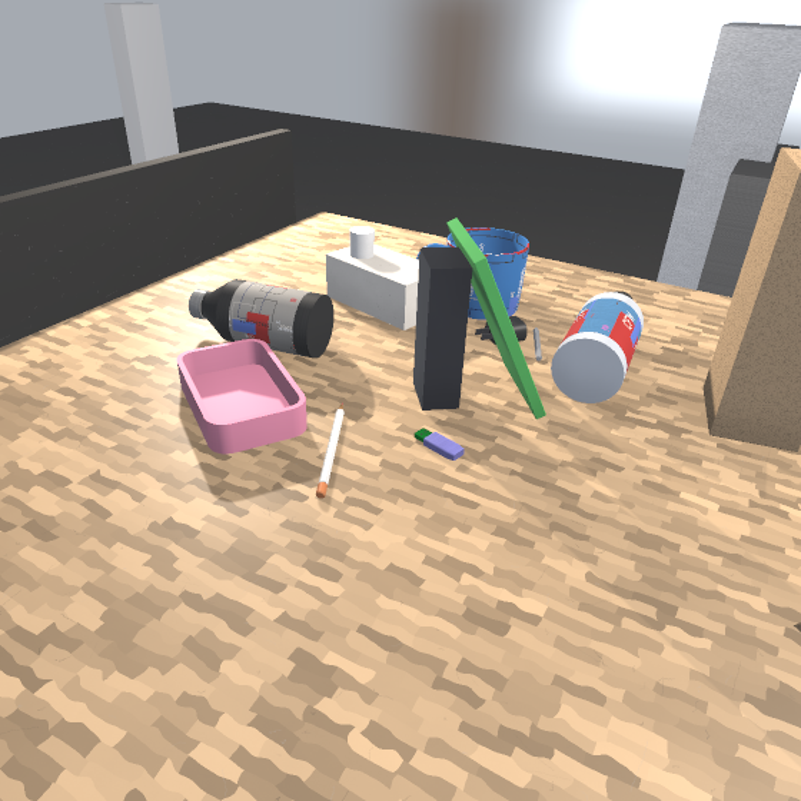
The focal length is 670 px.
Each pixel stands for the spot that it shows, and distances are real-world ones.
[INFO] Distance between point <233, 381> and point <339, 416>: 12 cm
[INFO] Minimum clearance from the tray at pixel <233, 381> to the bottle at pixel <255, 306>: 1 cm
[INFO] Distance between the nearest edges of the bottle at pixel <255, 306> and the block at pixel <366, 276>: 7 cm
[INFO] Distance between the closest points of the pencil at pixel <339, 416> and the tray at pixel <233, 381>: 2 cm
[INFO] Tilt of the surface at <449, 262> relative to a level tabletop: 2 deg
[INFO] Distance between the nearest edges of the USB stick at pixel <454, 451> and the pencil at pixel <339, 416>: 6 cm
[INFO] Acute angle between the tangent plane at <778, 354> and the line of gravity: 0 deg
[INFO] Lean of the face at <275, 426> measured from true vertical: 0 deg
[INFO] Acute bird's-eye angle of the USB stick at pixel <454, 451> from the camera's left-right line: 43 deg
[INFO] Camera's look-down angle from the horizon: 32 deg
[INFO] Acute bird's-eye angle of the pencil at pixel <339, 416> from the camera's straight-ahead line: 2 deg
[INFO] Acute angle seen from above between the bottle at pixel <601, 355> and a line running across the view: 65 deg
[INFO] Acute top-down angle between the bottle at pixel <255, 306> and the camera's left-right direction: 19 deg
